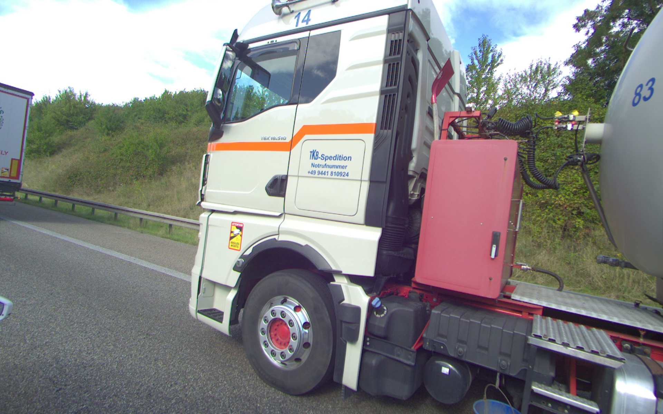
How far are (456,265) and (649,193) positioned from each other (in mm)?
1272

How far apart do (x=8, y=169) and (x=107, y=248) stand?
519 cm

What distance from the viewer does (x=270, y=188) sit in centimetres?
304

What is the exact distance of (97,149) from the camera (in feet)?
112

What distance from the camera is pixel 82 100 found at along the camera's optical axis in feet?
167

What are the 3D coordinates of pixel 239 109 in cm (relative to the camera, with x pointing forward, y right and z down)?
(324, -89, -98)

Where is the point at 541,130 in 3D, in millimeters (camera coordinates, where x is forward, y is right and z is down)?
(2673, 1636, -644)

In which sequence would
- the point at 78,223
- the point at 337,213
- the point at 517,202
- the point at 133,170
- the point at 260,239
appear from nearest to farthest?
1. the point at 517,202
2. the point at 337,213
3. the point at 260,239
4. the point at 78,223
5. the point at 133,170

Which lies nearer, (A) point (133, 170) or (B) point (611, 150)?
(B) point (611, 150)

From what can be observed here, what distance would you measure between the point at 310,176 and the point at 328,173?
0.57 feet

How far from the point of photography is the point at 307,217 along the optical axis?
2835 millimetres

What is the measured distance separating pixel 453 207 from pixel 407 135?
2.01 ft

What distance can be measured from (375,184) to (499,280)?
106cm

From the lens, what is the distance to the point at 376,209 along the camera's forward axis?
249cm

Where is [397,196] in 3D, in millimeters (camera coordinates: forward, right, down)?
(2439, 461, -136)

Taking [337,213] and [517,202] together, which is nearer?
[517,202]

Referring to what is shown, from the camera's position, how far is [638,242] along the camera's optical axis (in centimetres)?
246

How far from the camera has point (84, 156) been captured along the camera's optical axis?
1279 inches

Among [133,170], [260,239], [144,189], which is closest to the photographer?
[260,239]

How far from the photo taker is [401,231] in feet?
8.36

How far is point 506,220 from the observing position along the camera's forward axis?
232 cm

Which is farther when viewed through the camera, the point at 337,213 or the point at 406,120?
the point at 337,213

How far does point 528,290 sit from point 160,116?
157 feet
